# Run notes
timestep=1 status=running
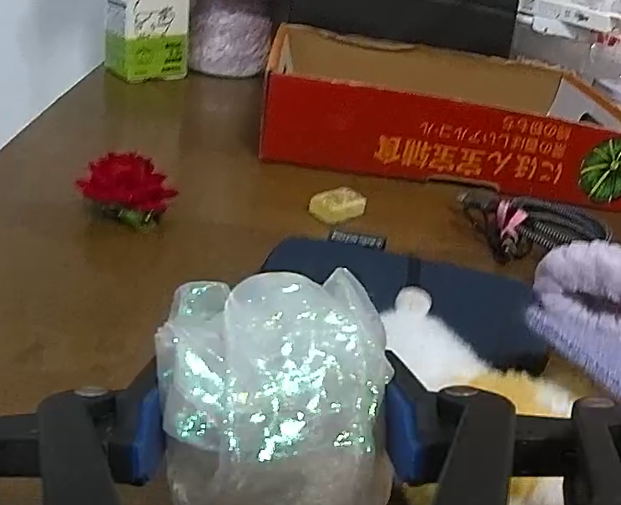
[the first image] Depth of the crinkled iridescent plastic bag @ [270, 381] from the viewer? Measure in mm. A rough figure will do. 118 mm
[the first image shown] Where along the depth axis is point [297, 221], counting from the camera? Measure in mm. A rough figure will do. 393 mm
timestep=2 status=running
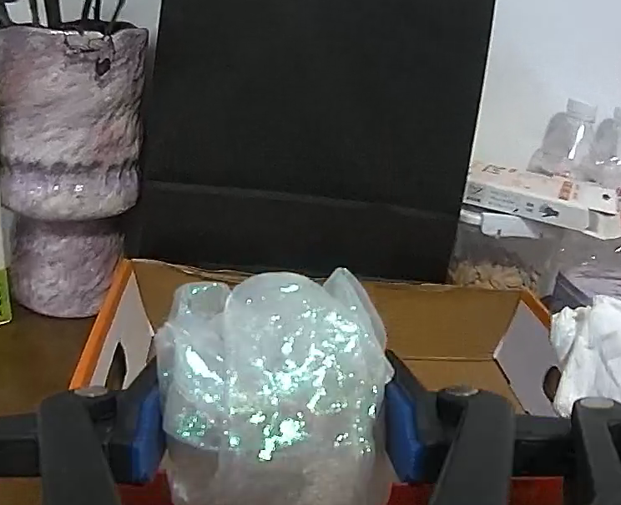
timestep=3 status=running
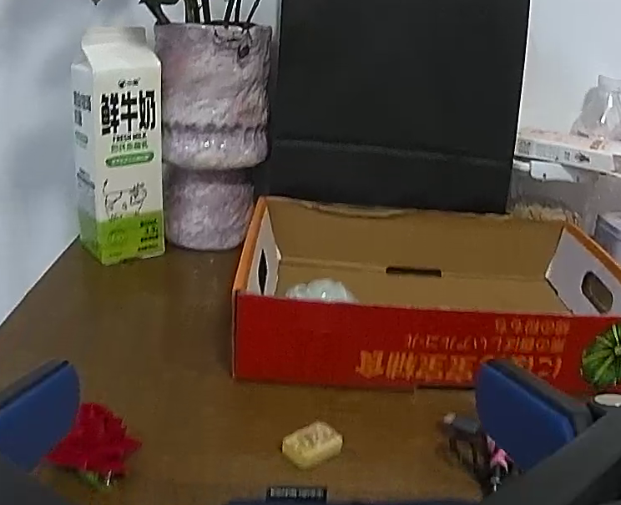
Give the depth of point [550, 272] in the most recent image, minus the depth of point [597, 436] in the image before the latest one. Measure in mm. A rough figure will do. 543 mm
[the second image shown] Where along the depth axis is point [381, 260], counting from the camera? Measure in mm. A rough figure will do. 500 mm
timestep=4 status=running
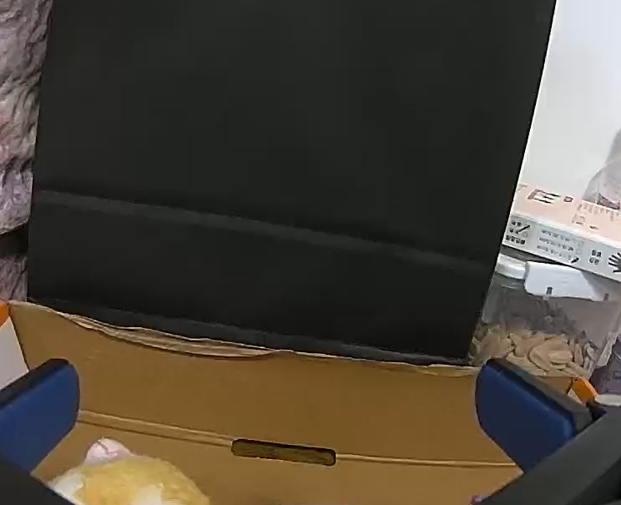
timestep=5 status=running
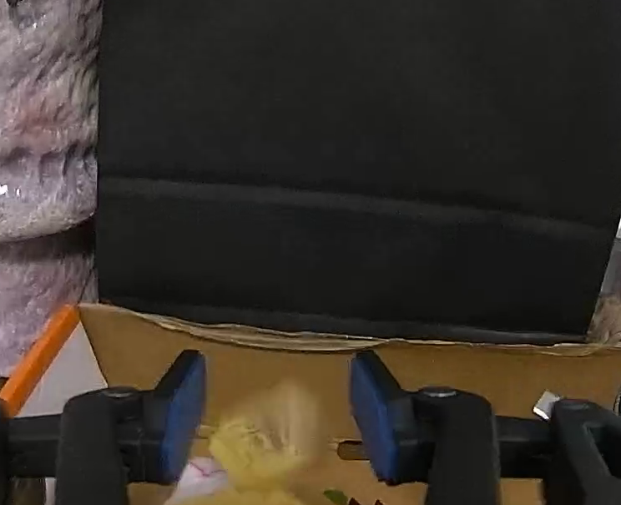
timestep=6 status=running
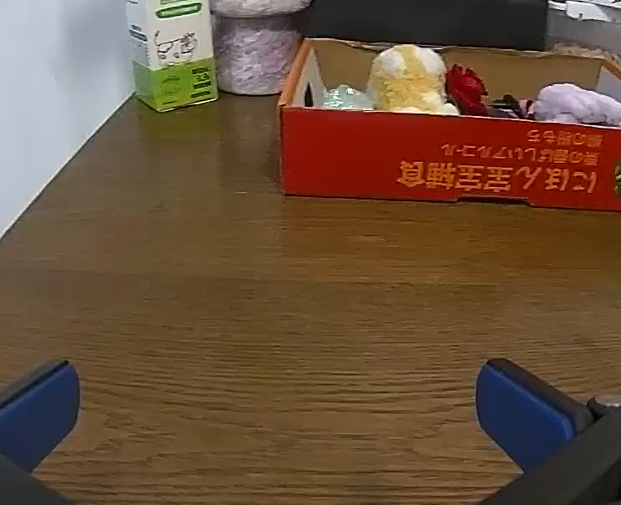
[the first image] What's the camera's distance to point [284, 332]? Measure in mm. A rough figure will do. 126 mm
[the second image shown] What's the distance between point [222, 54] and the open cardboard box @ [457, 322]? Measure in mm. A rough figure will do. 282 mm
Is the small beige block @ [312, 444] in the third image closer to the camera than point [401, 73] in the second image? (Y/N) Y
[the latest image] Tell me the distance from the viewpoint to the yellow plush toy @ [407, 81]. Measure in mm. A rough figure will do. 460 mm
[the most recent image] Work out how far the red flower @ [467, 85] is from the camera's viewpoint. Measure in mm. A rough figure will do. 481 mm
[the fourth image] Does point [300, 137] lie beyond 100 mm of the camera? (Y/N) Y
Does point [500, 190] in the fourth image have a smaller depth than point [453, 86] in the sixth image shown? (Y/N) Y
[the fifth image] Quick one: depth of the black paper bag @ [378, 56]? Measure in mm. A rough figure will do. 256 mm
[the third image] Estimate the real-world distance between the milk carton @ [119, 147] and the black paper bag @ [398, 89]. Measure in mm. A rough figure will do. 280 mm
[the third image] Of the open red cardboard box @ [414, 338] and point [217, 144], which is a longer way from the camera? point [217, 144]
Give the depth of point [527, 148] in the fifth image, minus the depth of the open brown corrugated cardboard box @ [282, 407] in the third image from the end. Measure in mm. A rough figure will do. -62 mm
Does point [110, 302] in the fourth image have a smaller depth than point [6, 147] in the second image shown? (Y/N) Y
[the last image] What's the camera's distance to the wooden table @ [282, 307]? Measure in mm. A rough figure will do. 353 mm
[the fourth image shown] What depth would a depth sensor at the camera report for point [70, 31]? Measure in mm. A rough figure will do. 277 mm
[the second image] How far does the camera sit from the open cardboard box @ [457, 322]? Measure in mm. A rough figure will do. 502 mm
